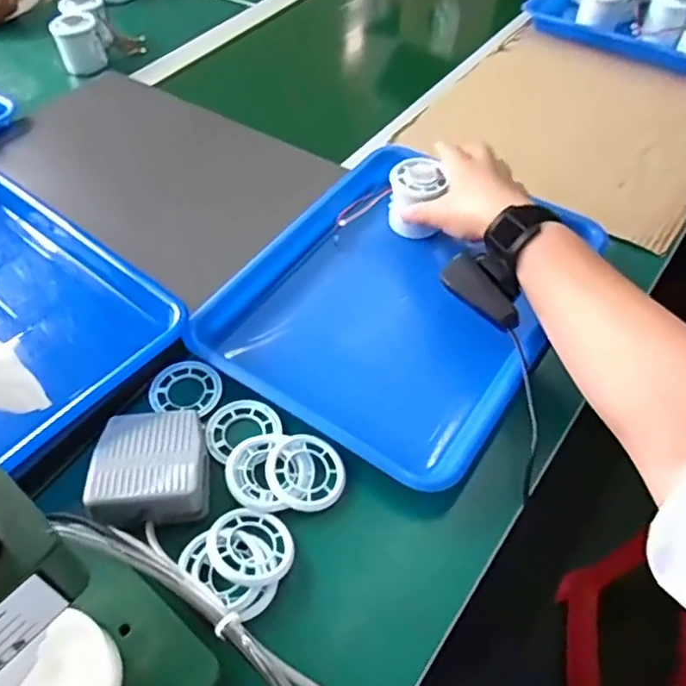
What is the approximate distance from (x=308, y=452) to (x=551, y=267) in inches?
8.63

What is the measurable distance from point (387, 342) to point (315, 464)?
19.1 centimetres

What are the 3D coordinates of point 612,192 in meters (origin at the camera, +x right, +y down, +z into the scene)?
(0.287, -0.160, 0.666)

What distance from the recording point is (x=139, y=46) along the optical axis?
84.9 centimetres

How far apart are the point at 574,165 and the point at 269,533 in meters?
0.53

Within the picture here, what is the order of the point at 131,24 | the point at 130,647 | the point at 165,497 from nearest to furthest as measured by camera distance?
the point at 130,647 → the point at 165,497 → the point at 131,24

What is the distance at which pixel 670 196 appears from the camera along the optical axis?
65.0cm

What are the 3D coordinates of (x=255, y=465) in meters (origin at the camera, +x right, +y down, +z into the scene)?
(-0.064, 0.089, 0.430)

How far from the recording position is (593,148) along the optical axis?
69.6cm

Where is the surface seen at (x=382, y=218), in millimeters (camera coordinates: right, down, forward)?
(38, -123, 605)

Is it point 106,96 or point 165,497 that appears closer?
point 165,497

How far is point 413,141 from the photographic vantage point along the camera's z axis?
2.325 ft

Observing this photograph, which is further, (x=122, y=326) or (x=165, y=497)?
(x=122, y=326)

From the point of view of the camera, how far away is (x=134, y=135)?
2.268ft

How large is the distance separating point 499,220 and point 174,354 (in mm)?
284

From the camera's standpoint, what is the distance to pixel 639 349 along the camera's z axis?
400 millimetres

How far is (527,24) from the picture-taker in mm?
895

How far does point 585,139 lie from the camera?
70.9 centimetres

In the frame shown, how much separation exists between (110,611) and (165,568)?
1.46 inches

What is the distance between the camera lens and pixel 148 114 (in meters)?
0.71

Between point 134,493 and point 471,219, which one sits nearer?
point 134,493

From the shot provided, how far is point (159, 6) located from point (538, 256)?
871 mm

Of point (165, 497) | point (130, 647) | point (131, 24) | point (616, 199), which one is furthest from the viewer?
point (131, 24)
